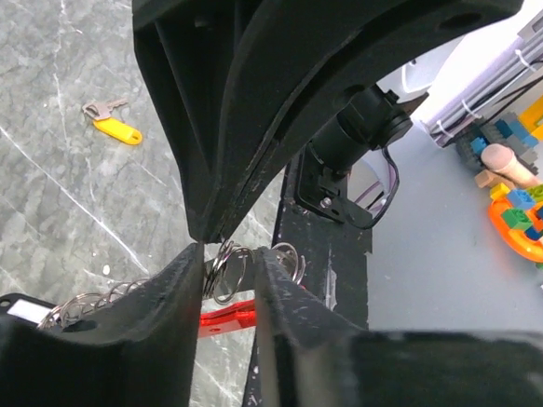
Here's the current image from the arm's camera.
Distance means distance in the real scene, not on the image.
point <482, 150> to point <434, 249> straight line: 0.344 meters.
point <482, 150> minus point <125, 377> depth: 0.745 meters.
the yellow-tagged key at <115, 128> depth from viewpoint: 0.379 meters.
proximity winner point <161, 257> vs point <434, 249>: Point <161, 257>.
